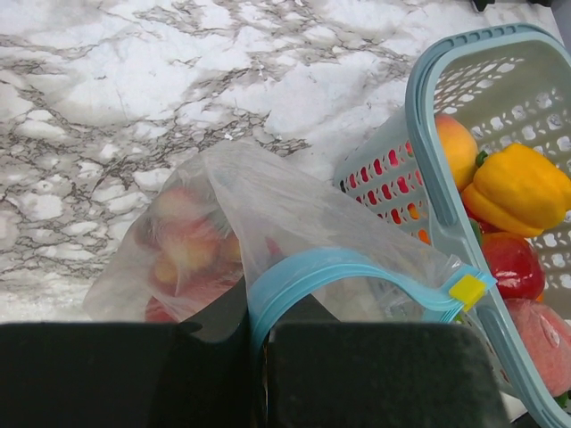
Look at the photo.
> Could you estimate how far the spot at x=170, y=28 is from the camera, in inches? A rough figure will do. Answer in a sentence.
The spot at x=170, y=28 sits 14in from the camera.
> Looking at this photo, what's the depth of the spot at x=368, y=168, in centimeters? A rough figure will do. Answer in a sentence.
The spot at x=368, y=168 appears at a camera distance of 30cm.
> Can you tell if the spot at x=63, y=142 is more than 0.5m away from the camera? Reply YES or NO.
NO
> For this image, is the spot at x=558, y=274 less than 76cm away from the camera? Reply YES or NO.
YES
